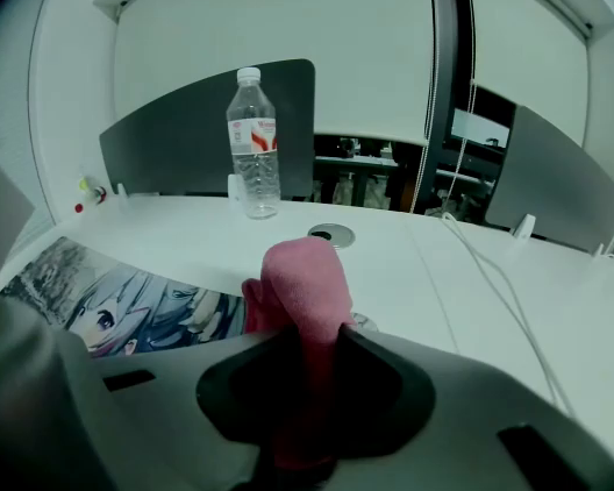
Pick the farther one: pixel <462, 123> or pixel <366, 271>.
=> pixel <462, 123>
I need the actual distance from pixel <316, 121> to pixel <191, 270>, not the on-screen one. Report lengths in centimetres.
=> 44.3 cm
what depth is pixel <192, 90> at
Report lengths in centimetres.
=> 24.3 cm
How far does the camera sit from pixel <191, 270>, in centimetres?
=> 18.8 cm
